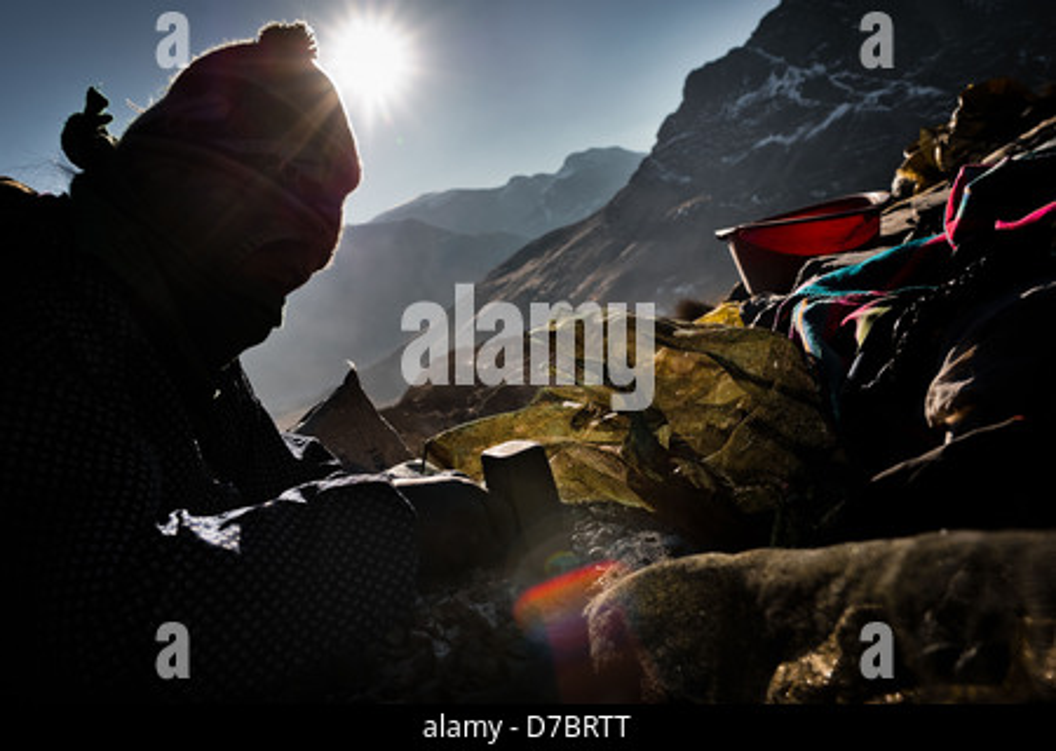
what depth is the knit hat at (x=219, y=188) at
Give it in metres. 0.578
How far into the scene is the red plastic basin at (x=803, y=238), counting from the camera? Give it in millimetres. 1357
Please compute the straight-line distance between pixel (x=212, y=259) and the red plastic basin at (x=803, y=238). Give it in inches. 47.5
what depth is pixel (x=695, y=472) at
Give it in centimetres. 58.6
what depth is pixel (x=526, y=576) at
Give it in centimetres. 57.4
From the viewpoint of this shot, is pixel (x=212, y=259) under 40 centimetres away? No
